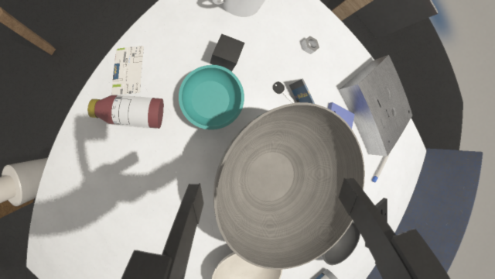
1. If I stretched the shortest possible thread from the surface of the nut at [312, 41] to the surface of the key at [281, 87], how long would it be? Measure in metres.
0.10 m
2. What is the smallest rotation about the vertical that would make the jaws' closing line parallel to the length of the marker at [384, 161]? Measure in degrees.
48 deg
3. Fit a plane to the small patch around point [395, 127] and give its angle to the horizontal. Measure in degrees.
0 deg
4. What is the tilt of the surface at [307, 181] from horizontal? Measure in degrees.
42 deg
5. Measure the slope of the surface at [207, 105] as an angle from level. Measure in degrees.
0 deg
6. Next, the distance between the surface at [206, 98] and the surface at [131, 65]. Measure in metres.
0.15 m
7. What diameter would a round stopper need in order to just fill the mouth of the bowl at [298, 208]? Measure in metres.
0.22 m
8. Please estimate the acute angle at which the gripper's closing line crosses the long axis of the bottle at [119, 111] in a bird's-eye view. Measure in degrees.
6 deg
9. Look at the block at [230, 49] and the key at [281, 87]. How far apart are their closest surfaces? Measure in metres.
0.08 m
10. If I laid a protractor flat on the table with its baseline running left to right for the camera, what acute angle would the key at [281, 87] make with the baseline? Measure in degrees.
40 deg
